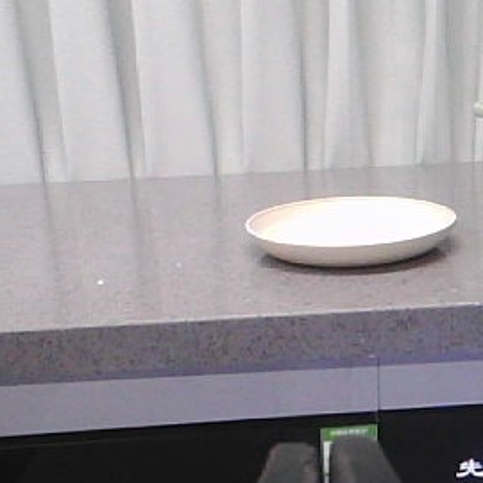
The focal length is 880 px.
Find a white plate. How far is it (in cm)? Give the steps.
Pixel: (346, 229)
Edge pixels: (247, 231), (448, 231)
Size in the image = 448 − 247 = 201 px
Physical size ≈ 18.7 cm
Depth = focal length × physical size / size in the image = 880 × 18.7 / 201 = 81.9 cm
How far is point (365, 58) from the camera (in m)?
1.235
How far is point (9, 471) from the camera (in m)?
0.688
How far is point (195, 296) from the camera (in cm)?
71.9
